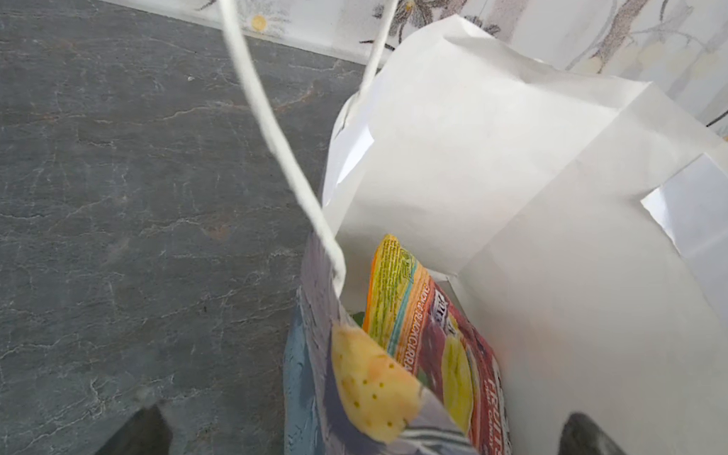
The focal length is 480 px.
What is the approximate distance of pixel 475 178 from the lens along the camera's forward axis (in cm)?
28.8

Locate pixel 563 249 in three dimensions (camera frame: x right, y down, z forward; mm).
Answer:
(122, 10, 294)

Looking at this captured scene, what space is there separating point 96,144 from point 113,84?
0.076 metres

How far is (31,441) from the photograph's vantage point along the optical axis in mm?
299

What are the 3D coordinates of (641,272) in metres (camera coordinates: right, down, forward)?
(0.148, 0.021, 0.257)

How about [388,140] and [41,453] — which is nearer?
[388,140]

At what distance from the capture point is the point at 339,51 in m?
0.602

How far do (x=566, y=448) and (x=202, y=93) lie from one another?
476 millimetres

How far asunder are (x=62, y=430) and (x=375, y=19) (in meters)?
0.515

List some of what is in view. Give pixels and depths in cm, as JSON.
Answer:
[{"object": "pink-orange snack packet", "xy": [442, 351], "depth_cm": 27.2}]

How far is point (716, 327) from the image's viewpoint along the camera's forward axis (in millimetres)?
233

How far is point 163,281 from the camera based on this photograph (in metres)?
0.373

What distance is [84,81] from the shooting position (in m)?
0.448

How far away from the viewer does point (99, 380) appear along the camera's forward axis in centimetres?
32.7

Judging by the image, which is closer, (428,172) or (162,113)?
(428,172)

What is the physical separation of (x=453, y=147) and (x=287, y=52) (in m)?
0.375

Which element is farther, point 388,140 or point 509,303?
point 509,303

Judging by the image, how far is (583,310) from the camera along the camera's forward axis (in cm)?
28.9
